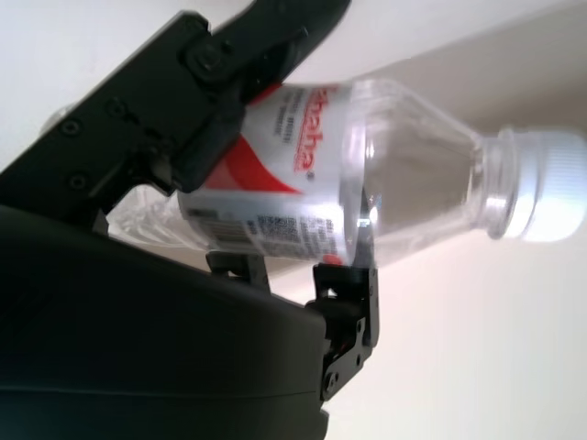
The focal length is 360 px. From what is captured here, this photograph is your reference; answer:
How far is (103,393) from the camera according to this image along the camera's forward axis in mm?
51

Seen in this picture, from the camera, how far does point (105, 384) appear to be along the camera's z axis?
0.168 feet
